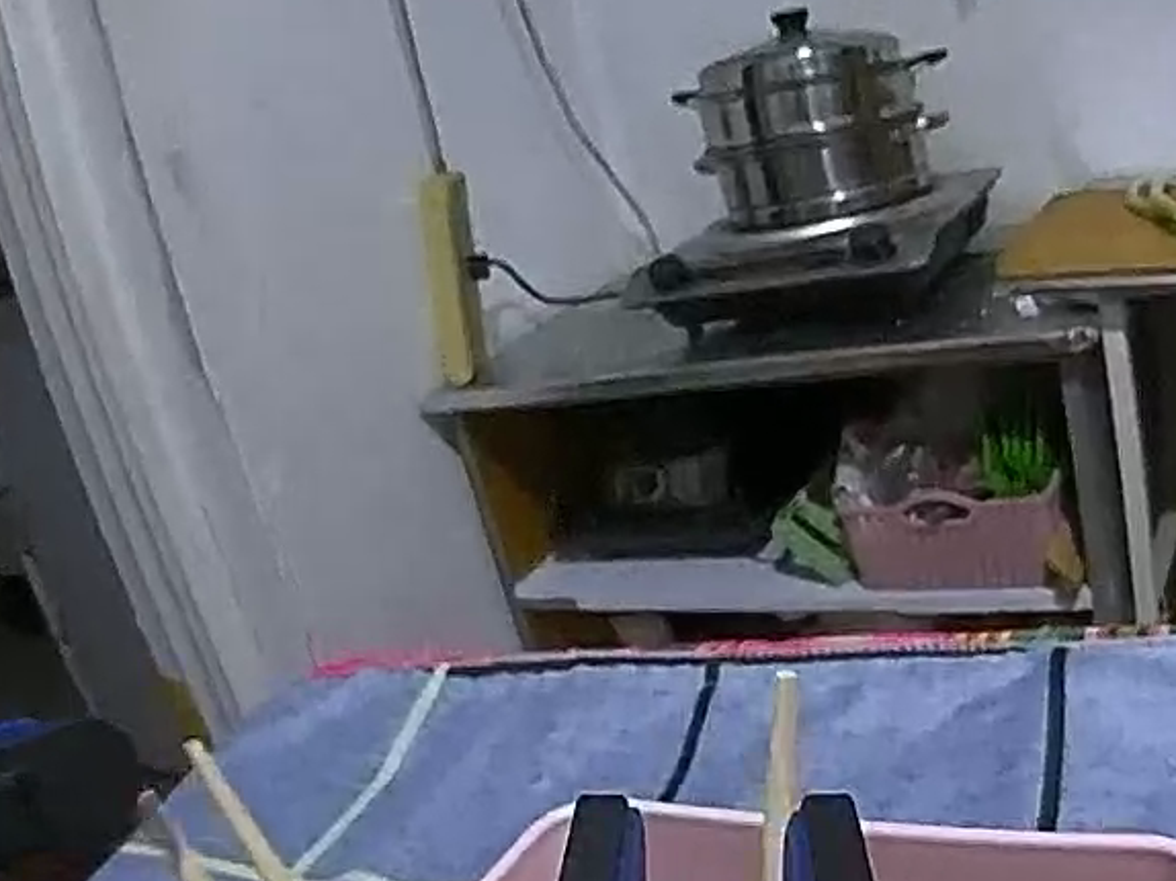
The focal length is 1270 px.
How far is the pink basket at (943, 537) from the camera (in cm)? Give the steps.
Real span ≈ 21.0 cm
Edge pixels: (849, 551), (1053, 533)
Span in pixels = sqrt((1053 - 849)^2 + (551 - 533)^2) = 205 px
Depth = focal length * real span / span in pixels = 1270 * 21.0 / 205 = 130.1 cm
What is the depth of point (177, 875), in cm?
54.3
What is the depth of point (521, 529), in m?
1.516
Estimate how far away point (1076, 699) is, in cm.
48.9
